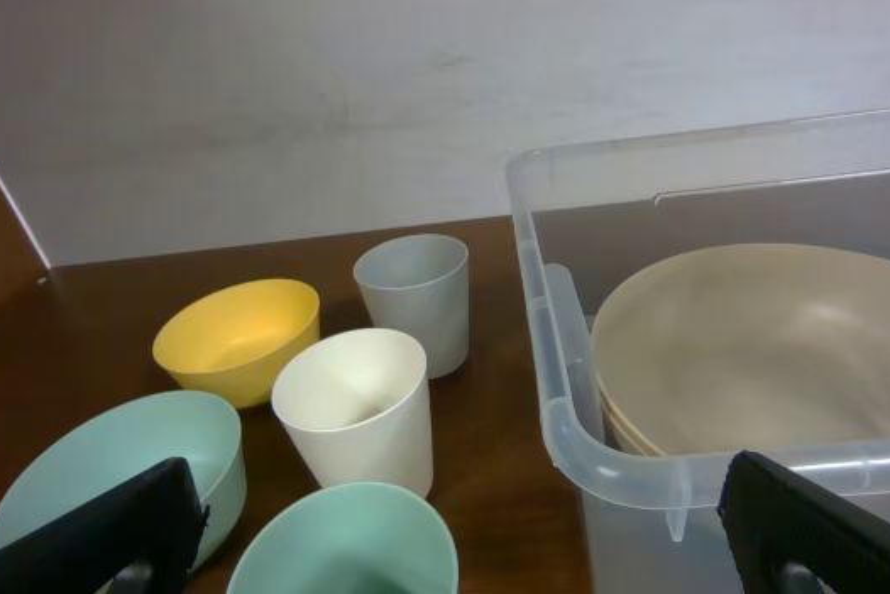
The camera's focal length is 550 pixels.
What's the sideways correction so the jaws line up with the green cup @ (357, 542) in meters? Positive means right. -0.042
In a straight line, how far is the cream-white cup @ (351, 388) from the fingertips in meters? 0.225
Check the distance from my fingertips to the yellow bowl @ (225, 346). I need it in meters. 0.399
Find the gripper-frame vertical offset from the pointing axis to the green cup @ (357, 542). I need it in meters. Use signs: + is up. -0.111
